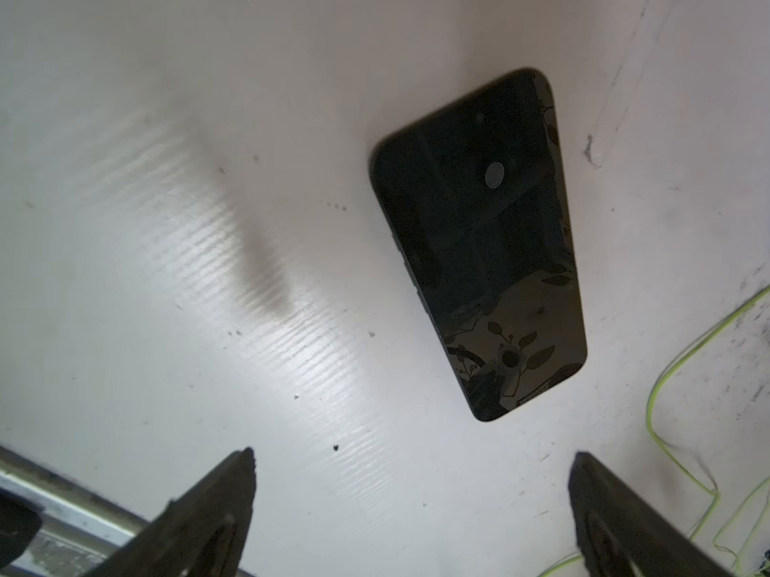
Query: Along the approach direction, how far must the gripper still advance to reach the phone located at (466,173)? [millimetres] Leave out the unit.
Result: 63
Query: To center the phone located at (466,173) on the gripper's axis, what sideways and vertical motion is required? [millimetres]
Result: right 20, up 69
